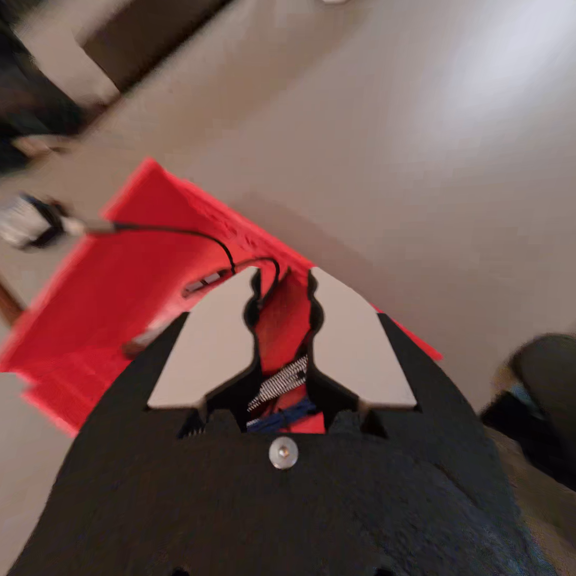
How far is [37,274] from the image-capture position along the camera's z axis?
0.303m

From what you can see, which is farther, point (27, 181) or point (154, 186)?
point (27, 181)

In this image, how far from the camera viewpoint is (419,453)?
0.174ft

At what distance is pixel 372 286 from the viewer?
28.5 centimetres

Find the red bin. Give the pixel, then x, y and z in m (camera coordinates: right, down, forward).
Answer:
(130, 296), at (-0.175, 0.009, 0.270)

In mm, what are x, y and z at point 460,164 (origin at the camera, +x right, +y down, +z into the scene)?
(206, -147, 289)

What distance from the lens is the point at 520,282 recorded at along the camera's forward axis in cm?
27.8

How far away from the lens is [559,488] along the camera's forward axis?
93.3cm

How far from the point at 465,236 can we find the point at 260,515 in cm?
33.8

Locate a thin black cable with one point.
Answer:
(218, 241)

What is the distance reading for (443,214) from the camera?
0.287 m

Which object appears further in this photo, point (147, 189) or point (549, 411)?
point (549, 411)

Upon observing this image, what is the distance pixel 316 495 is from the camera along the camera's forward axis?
0.044 metres

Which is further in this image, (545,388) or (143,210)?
(545,388)

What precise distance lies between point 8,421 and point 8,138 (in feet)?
1.098

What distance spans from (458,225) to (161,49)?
0.441 meters

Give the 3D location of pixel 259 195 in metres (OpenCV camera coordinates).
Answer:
(-0.036, -0.115, 0.299)

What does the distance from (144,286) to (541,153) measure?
0.490 meters

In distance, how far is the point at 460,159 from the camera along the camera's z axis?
0.290 m
